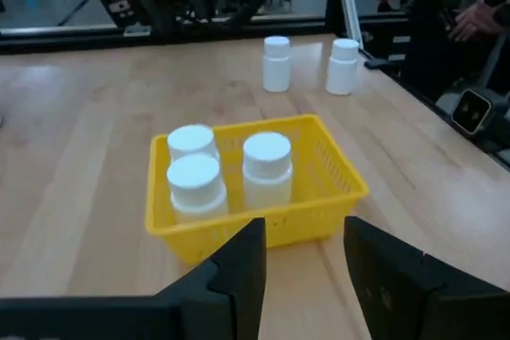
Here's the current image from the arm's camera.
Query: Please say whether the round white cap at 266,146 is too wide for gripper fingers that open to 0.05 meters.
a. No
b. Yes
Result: a
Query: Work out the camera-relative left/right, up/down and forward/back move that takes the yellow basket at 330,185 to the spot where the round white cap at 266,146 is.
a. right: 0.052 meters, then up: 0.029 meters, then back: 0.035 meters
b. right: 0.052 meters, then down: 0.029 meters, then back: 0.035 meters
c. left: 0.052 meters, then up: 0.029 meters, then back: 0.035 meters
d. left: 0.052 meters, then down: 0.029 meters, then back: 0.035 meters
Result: c
